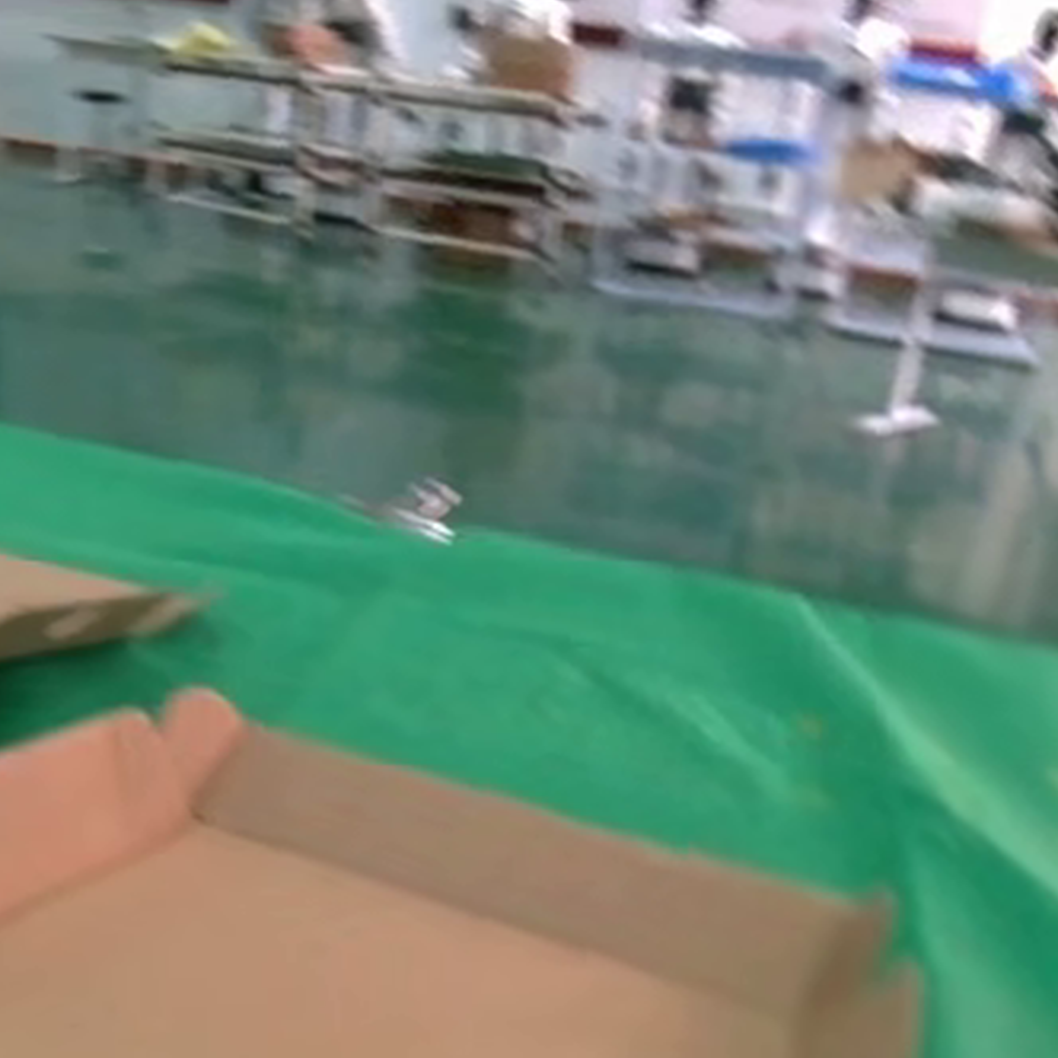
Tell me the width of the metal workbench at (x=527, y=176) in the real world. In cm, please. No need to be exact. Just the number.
60

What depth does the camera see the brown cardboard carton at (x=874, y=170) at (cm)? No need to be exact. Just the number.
310

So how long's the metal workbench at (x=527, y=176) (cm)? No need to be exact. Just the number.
87

